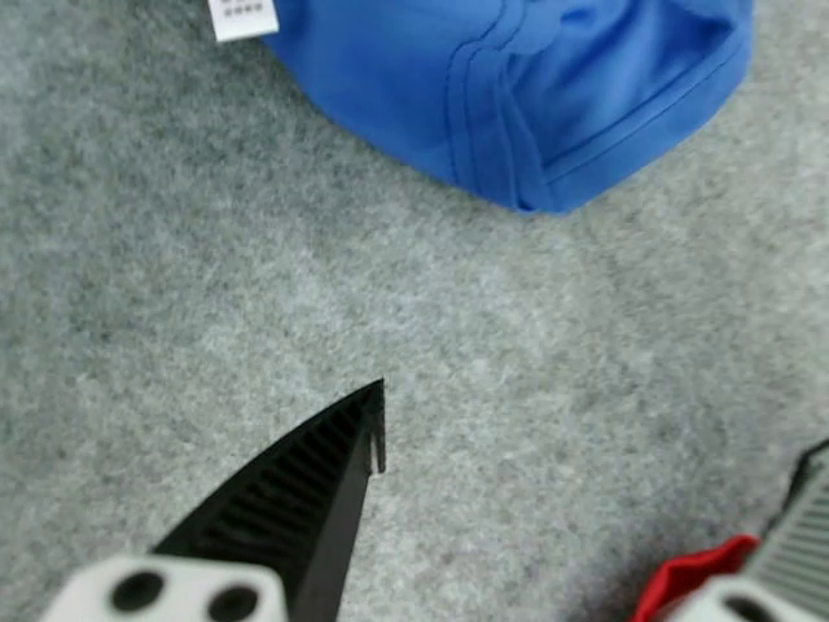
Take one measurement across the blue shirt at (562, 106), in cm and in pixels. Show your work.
True size ≈ 12.6 cm
Edges: (317, 106), (719, 106)
Size in the image = 719 - 317 = 402 px
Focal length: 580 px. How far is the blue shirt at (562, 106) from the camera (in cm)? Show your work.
Depth = focal length × true size / size in the image = 580 × 12.6 / 402 = 18.2 cm
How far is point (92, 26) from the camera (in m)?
0.158
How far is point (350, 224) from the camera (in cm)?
17.1
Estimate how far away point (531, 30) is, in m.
0.161
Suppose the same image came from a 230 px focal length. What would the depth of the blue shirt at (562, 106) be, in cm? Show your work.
Depth = focal length × true size / size in the image = 230 × 12.6 / 402 = 7.2 cm
